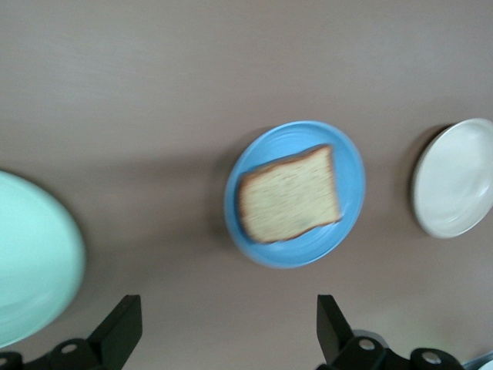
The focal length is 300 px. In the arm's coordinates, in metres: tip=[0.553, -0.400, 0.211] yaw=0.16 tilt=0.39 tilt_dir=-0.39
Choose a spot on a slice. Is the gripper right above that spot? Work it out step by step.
Slice: at (288, 196)
Spot straight below the gripper: (180, 192)
Gap right in the picture ~ 0.133 m
Gap up in the picture ~ -0.015 m
Picture right, in the arm's axes = (cos(yaw), sin(yaw)) = (cos(0.16), sin(0.16)) = (0.987, 0.159)
Picture up, in the arm's axes = (-sin(yaw), cos(yaw)) = (-0.159, 0.987)
Move = gap right * picture right + gap up * picture up = 0.133 * (0.987, 0.159) + (-0.015) * (-0.159, 0.987) = (0.134, 0.006) m
New position = tip + move = (0.553, -0.400) + (0.134, 0.006) = (0.687, -0.394) m
Length of the move = sqrt(0.134**2 + 0.006**2) = 0.134 m
Lined up (within 0.02 m)? 0.134 >= 0.02, so no
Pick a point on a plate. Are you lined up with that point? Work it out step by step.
Plate: at (288, 139)
Spot straight below the gripper: (180, 192)
Gap right in the picture ~ 0.141 m
Gap up in the picture ~ 0.057 m
Picture right, in the arm's axes = (cos(yaw), sin(yaw)) = (cos(0.16), sin(0.16)) = (0.987, 0.159)
Picture up, in the arm's axes = (-sin(yaw), cos(yaw)) = (-0.159, 0.987)
Move = gap right * picture right + gap up * picture up = 0.141 * (0.987, 0.159) + 0.057 * (-0.159, 0.987) = (0.130, 0.079) m
New position = tip + move = (0.553, -0.400) + (0.130, 0.079) = (0.683, -0.321) m
Length of the move = sqrt(0.130**2 + 0.079**2) = 0.152 m
Lined up (within 0.02 m)? 0.152 >= 0.02, so no
